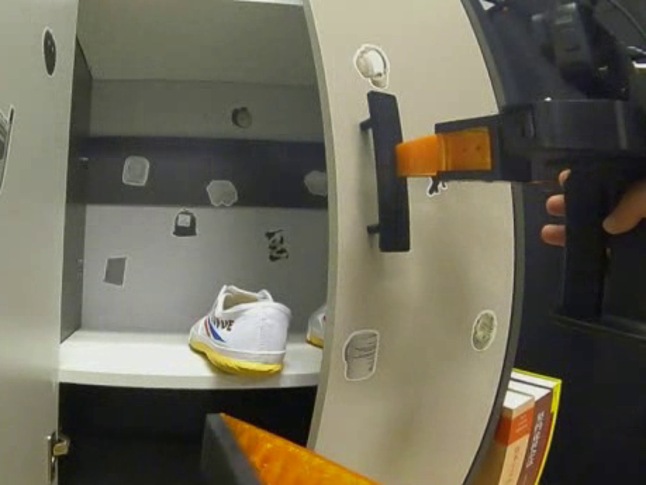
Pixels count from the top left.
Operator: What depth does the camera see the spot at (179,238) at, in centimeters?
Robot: 68.5
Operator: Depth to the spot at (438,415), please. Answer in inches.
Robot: 18.2
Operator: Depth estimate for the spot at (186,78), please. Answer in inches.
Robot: 27.6
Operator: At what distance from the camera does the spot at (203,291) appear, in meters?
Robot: 0.704
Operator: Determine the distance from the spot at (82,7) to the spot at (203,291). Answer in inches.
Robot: 20.2
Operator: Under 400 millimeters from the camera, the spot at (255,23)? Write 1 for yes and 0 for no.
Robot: 0
